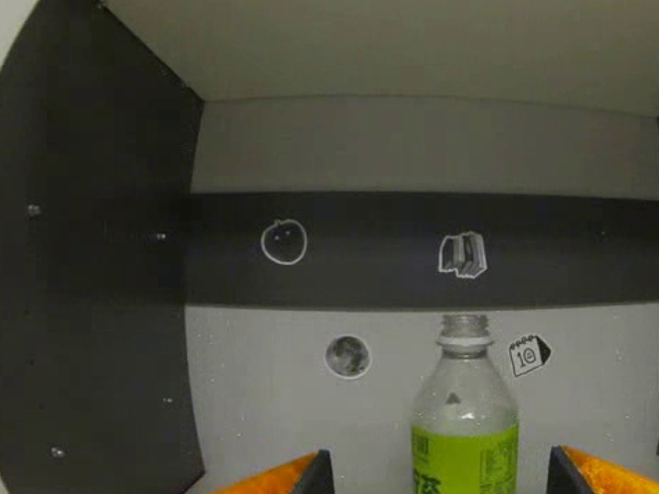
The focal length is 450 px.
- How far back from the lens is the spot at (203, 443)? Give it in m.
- It's 0.386 meters away.
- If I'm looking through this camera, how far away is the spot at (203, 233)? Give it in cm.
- It's 39.8 centimeters away.
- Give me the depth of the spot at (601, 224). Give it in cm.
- The depth is 35.5 centimeters.
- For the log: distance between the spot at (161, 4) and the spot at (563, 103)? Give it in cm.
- 36.7 centimeters or so.
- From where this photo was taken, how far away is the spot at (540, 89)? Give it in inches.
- 13.6 inches, roughly.
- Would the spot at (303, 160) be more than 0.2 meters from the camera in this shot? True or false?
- true
